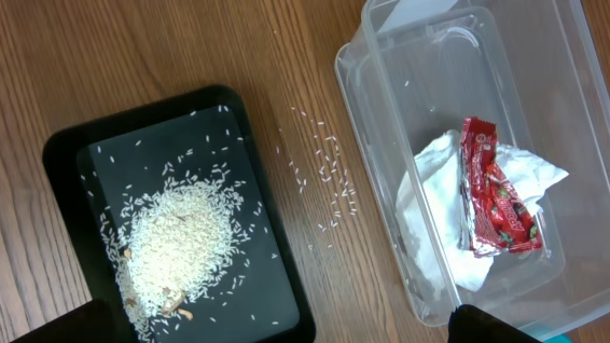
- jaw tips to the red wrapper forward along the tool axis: 23.1 centimetres.
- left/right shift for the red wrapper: 20.0 centimetres to the right.
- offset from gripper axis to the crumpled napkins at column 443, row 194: 15.8 centimetres to the right and 8.0 centimetres down.
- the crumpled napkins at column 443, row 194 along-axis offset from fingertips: 24.3 centimetres.
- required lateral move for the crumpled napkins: Right.
